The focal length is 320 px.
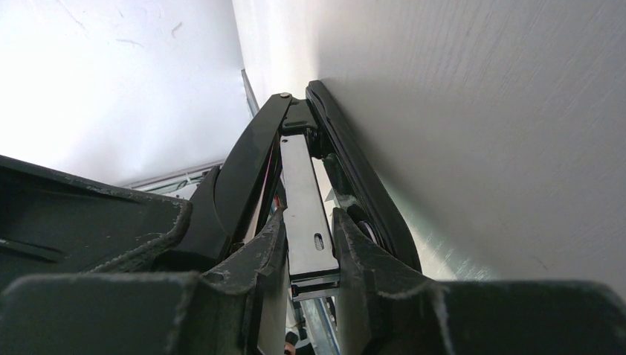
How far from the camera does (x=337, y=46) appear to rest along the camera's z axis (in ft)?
0.532

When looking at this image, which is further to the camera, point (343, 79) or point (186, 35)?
point (186, 35)

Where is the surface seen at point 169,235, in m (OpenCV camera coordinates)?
(-0.040, 0.016, 0.090)

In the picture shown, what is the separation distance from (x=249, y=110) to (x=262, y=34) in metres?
0.480

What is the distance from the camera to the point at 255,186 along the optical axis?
145 mm

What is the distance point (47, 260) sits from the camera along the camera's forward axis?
0.091 m

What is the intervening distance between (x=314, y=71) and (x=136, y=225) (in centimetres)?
15.4

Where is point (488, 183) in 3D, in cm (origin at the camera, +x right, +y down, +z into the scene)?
(4.8, 0.2, 8.6)

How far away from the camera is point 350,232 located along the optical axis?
0.107 m

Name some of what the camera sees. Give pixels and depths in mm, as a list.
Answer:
- stapler [302,178]: 148 mm

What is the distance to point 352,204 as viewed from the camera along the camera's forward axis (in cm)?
14.2

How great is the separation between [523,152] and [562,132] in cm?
1.1

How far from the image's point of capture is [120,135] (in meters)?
0.768

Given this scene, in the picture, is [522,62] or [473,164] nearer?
[522,62]

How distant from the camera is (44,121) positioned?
0.678 meters

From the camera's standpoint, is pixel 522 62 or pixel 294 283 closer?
pixel 522 62

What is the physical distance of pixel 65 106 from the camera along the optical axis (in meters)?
0.671
